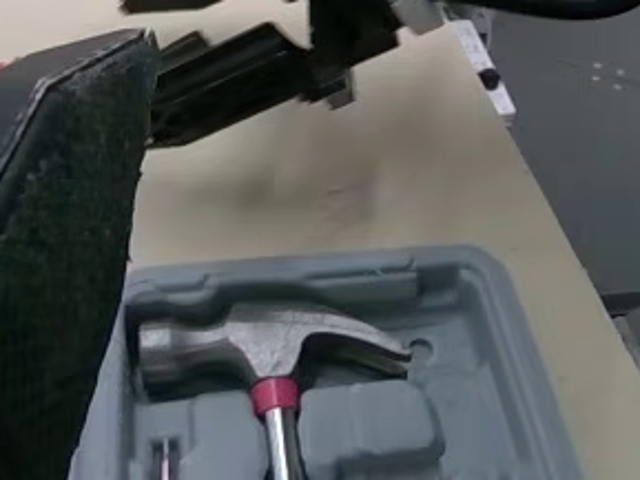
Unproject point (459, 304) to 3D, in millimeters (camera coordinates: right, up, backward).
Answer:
(47, -21, -291)

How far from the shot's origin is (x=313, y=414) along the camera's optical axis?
0.808 feet

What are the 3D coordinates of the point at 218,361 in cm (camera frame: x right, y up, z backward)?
(-2.9, -3.5, -26.9)

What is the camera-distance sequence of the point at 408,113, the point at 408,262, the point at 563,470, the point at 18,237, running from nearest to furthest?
the point at 18,237 → the point at 563,470 → the point at 408,262 → the point at 408,113

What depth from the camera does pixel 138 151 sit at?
9.8 centimetres

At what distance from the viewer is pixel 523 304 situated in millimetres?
292

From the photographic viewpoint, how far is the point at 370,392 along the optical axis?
0.821 ft

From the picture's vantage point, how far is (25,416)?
72 millimetres

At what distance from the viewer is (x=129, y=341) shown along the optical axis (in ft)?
0.91

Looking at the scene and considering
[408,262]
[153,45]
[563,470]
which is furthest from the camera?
[408,262]

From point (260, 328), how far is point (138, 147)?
0.18m

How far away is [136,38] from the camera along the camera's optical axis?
0.10m

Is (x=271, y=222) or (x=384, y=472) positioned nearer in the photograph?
(x=384, y=472)

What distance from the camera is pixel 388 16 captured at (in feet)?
0.97

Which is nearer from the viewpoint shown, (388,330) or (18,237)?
(18,237)

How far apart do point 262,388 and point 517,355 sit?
0.08 meters

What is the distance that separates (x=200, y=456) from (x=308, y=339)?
0.164ft

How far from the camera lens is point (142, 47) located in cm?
9.7

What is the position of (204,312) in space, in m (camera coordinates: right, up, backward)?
(-0.035, -0.022, -0.282)

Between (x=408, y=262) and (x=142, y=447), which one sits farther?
(x=408, y=262)

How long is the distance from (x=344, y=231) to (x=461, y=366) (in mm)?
69

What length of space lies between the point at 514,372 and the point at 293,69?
0.13m

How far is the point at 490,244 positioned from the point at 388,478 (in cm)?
10.4
